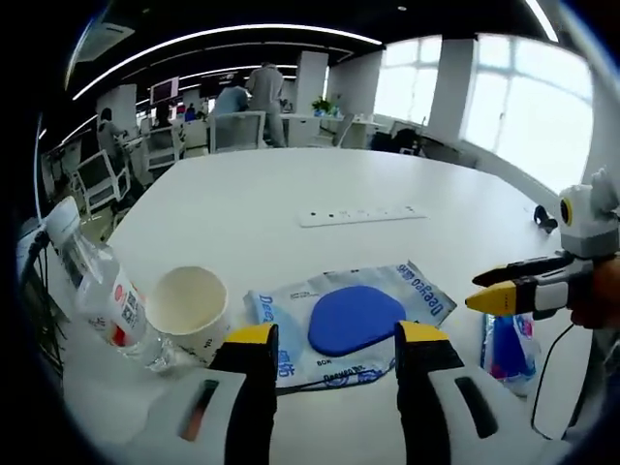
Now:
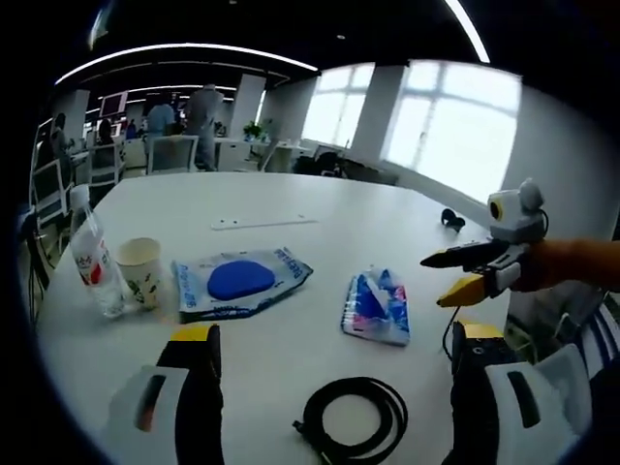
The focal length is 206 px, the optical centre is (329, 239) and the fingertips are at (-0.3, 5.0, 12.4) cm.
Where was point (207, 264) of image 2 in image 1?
[303, 293]
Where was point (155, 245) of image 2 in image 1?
[215, 286]
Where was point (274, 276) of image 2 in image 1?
[404, 312]
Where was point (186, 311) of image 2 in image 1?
[280, 385]
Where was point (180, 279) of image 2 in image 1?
[263, 322]
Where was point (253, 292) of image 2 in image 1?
[378, 340]
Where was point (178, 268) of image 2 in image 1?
[258, 303]
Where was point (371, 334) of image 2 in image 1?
[511, 389]
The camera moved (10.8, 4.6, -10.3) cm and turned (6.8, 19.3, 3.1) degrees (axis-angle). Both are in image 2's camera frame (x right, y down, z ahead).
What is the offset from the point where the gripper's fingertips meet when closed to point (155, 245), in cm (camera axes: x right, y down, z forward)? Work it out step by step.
Match in image 1: (215, 286)
Lens distortion: large, but it mostly cancels out here
Without the rotation = (215, 286) rotated by (-6.8, -19.3, -3.1) degrees = (94, 344)
Parallax in y = 344 - 245 = 99 px
Pixels from centre = 344 - 239 = 105 px
Depth = (focal length * move down - pixels from centre * move ahead) / parallax = (206 * 4.6 - 105 * (-10.3)) / 99 = (947.6 - (-1081.5)) / 99 = 2029.1 / 99 = 20.5 cm
Right of the camera ≈ -23.8 cm
Down from the camera ≈ 0.9 cm
Offset = (right, down, depth) - fingertips = (-23.8, 0.9, 20.5) - (-0.3, 5.0, 12.4) = (-23.5, -4.1, 8.1) cm
Between the fingers? no
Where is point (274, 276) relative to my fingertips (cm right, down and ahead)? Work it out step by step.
Match in image 1: (404, 312)
Lens distortion: too large to triangulate
Estimated depth ≈ 32.5 cm
Right of the camera ≈ -9.1 cm
Down from the camera ≈ 6.1 cm
Offset = (right, down, depth) - fingertips = (-9.1, 6.1, 32.5) - (-0.3, 5.0, 12.4) = (-8.8, 1.1, 20.1) cm
Between the fingers? no
